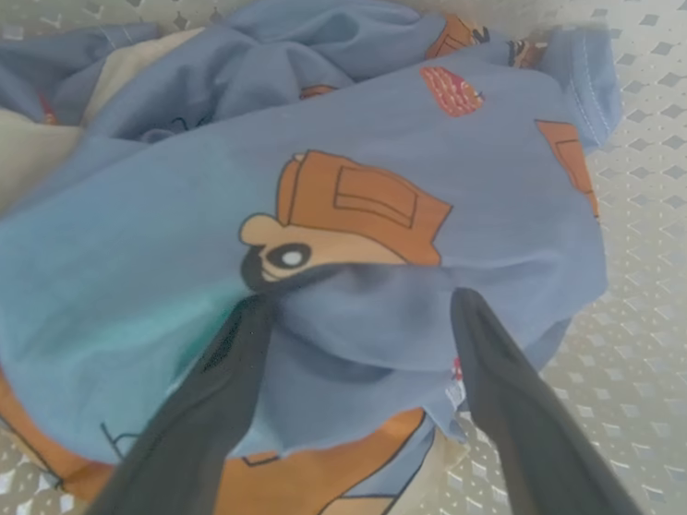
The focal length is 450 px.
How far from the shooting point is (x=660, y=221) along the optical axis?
0.163m

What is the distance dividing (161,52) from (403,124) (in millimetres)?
74

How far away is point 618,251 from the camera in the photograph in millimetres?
180

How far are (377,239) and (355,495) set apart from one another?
3.69 inches

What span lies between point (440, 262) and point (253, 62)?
76 mm

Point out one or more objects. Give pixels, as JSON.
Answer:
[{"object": "blue fabric", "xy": [153, 270]}]

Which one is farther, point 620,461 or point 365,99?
point 620,461

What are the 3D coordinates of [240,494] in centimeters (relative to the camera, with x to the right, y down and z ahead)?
(-3.1, 7.1, 14.5)

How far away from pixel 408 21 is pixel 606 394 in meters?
0.167

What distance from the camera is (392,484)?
15.4 centimetres

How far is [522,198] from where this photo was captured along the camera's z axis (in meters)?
0.117

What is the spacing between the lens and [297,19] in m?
0.136

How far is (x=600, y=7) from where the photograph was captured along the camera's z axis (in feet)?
0.457

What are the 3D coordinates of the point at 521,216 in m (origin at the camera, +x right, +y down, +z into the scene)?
(0.046, -0.010, 0.115)

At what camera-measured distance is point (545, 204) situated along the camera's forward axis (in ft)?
0.389

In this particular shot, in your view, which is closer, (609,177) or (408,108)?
(408,108)

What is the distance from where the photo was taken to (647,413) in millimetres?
175
